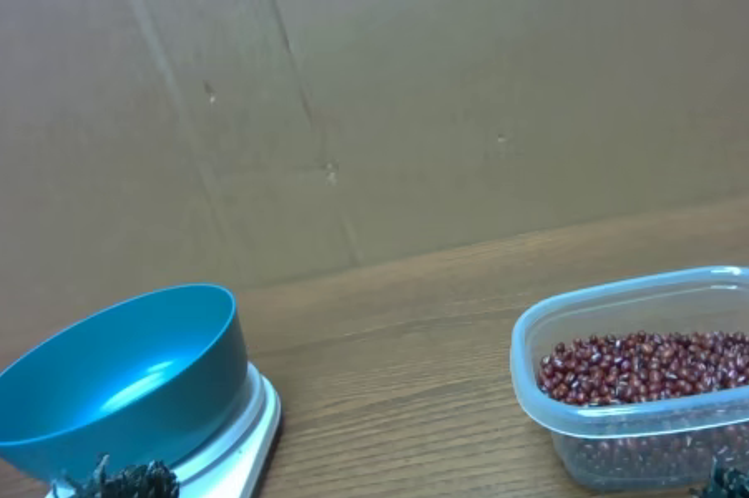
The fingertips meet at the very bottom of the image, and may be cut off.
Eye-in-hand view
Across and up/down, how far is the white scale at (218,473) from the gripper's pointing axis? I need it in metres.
left 0.144, down 0.176

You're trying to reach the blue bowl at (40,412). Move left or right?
left

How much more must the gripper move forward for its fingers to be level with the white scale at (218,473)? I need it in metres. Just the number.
0.193

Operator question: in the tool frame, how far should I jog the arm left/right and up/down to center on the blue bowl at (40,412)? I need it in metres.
left 0.281, down 0.157

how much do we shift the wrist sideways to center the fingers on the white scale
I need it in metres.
left 0.144

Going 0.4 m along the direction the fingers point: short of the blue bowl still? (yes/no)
no

